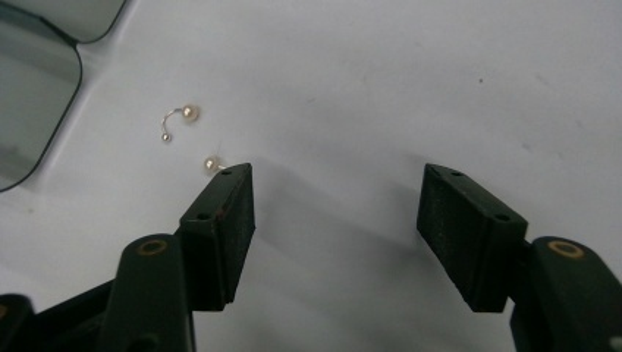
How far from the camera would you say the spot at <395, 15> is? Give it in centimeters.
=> 12.3 cm
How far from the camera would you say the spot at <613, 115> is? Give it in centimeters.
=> 11.4 cm
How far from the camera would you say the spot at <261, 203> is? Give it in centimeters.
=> 11.4 cm
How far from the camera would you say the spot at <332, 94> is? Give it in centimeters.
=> 11.9 cm
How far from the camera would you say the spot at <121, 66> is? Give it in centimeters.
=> 12.4 cm
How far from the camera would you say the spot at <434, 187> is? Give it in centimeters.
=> 8.7 cm
